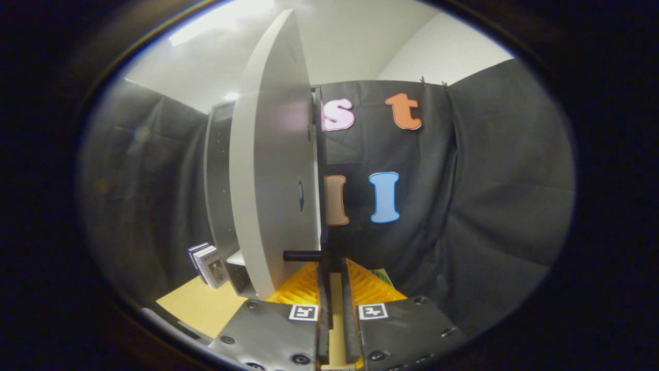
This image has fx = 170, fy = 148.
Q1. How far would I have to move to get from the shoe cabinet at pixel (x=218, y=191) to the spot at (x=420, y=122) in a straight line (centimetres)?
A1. 91.3 centimetres

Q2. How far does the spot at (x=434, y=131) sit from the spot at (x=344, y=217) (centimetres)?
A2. 66.1 centimetres

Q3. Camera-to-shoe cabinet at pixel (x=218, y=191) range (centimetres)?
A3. 48.7 centimetres

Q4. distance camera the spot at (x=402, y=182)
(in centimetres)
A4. 74.0 centimetres

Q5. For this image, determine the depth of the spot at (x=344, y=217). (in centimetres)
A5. 82.7 centimetres

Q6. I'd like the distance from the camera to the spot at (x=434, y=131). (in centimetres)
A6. 65.2 centimetres

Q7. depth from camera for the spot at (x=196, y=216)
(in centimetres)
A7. 81.3 centimetres

